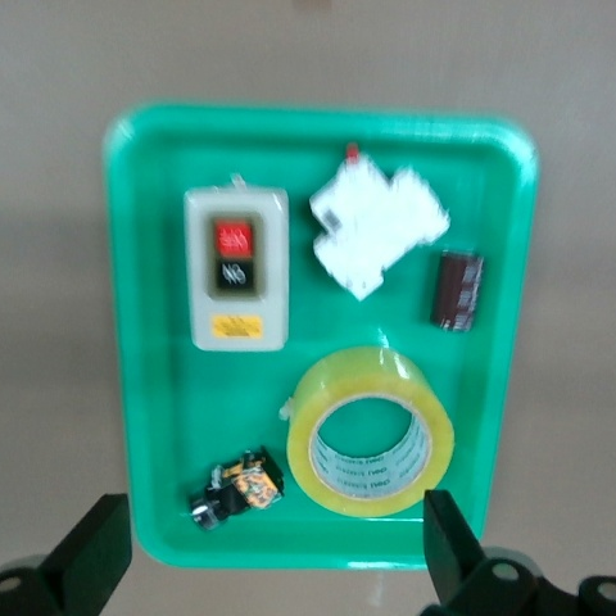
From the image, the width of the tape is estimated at 0.106 m.
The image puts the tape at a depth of 0.356 m.
